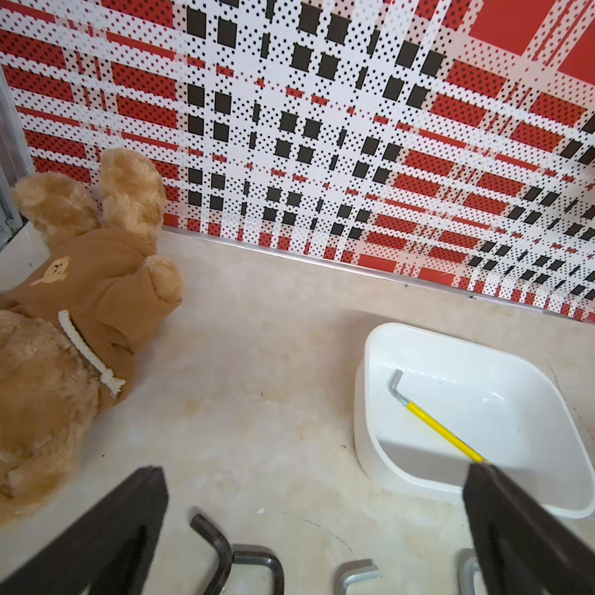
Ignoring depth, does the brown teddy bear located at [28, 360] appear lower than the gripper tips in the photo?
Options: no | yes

no

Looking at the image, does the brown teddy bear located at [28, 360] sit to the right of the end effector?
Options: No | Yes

No

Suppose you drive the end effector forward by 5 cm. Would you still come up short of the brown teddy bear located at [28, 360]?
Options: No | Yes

Yes

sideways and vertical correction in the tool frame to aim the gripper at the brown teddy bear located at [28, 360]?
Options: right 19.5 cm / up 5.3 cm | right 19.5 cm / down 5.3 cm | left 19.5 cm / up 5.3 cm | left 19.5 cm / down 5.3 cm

left 19.5 cm / down 5.3 cm

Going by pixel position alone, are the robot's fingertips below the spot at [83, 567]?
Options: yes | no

no

